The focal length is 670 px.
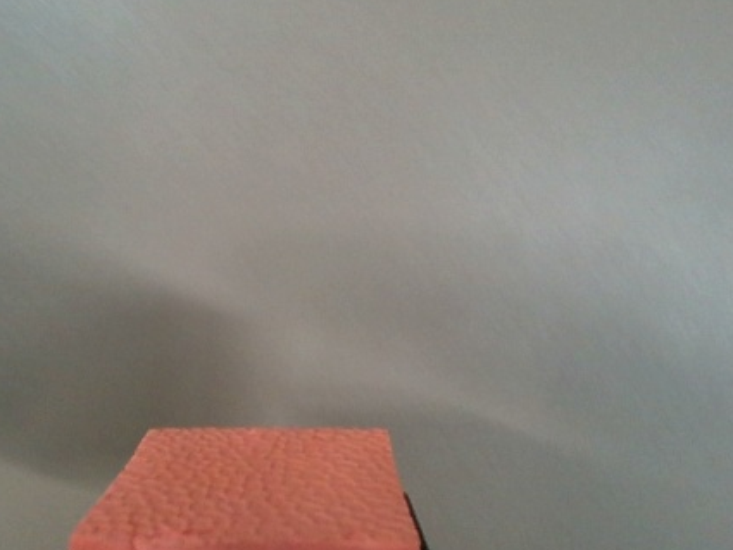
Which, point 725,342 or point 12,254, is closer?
point 12,254

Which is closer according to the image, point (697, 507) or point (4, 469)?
point (4, 469)

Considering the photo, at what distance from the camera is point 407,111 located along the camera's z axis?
225 mm

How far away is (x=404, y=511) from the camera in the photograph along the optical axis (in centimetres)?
12.2

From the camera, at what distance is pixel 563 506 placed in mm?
261

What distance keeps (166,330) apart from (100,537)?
0.126 m

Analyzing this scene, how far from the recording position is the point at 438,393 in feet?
0.808

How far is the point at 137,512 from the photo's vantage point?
0.116m

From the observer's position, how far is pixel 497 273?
0.240 m

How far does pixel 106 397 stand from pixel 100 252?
53mm

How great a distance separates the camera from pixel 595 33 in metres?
0.228

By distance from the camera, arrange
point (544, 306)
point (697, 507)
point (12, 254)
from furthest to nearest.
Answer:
point (697, 507) → point (544, 306) → point (12, 254)

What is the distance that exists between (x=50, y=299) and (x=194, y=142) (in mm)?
74

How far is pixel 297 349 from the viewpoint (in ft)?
0.777

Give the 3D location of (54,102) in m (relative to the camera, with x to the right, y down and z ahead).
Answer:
(-0.102, -0.057, 0.211)

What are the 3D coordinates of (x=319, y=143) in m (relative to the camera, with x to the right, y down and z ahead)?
(-0.016, -0.044, 0.224)

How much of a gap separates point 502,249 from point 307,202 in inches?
2.75

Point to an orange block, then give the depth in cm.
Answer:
(247, 519), 11.4 cm
